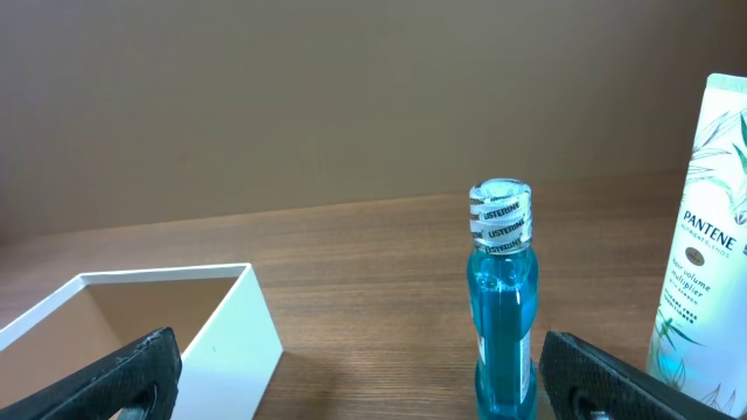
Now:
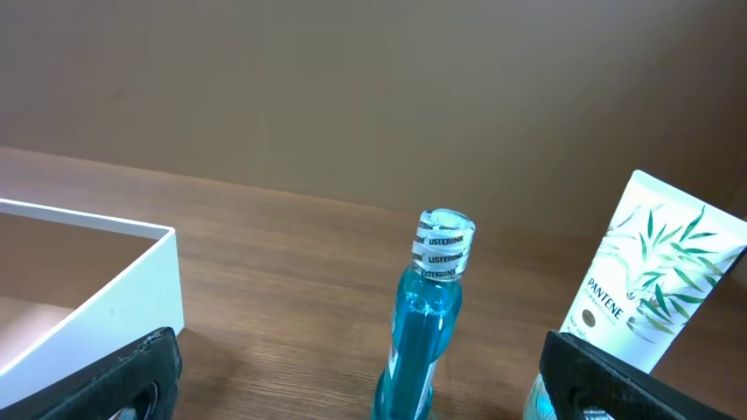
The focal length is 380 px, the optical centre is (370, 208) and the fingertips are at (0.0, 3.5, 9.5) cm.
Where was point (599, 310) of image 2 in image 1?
[705, 245]
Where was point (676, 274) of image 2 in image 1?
out of view
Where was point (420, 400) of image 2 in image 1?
[522, 380]
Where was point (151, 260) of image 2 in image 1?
[236, 296]
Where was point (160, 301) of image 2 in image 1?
[253, 331]
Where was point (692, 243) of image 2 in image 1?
out of view
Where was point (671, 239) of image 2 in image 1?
out of view
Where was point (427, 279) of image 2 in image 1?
[493, 254]
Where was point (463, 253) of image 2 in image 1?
[525, 219]
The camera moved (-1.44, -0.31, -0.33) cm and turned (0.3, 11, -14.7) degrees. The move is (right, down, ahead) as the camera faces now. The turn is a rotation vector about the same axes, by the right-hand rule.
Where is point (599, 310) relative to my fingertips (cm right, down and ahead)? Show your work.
Match in image 1: (705, 245)
Lens distortion: small
Without the rotation = (705, 245) rotated by (-0.3, -11, 14.7) degrees = (577, 307)
Shift in x = 577 - 599 = -22 px
Pixels from centre = 577 - 370 = 207 px
Depth = (focal length · move right - pixels from centre · move ahead) / shift = (380 · (-1.44) - 207 · (-0.33)) / (-22) = (-547.2 - (-68.31)) / (-22) = -478.89 / (-22) = 21.8 cm
Right of the camera ≈ 13.3 cm
Down from the camera ≈ 5.9 cm
Offset = (right, down, depth) - fingertips = (13.3, 5.9, 21.8) - (0.0, 3.5, 9.5) = (13.3, 2.4, 12.3) cm
Between the fingers? no
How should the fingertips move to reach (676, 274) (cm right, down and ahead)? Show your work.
Match in image 1: out of view, so can't triangulate
Depth ≈ 18.8 cm
Right of the camera ≈ 15.4 cm
Down from the camera ≈ 3.3 cm
Offset = (right, down, depth) - fingertips = (15.4, 3.3, 18.8) - (0.0, 3.5, 9.5) = (15.4, -0.2, 9.3) cm
Between the fingers? no
